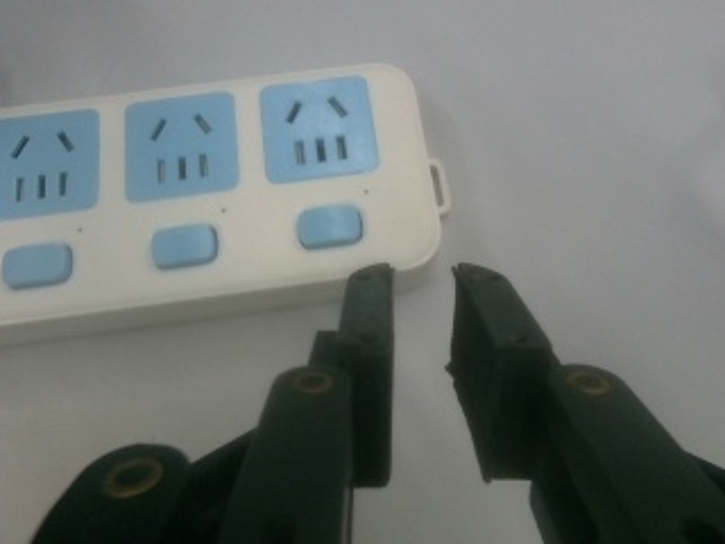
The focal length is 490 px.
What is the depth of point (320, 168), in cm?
14.8
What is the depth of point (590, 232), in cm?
17.4
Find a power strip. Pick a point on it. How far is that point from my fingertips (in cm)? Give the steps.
Where the fingertips would meet: pixel (418, 300), depth ~ 11.2 cm
Power strip: pixel (184, 202), depth ~ 14.4 cm
Ahead = object depth - fingertip depth = 14.4 - 11.2 = 3.2 cm
Right of the fingertips ~ -6.6 cm
Down from the fingertips ~ -2.7 cm
Distance = sqrt(ahead**2 + right**2 + down**2) = sqrt(3.2**2 + (-6.6)**2 + (-2.7)**2) = 7.8 cm
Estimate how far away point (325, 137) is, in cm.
15.0
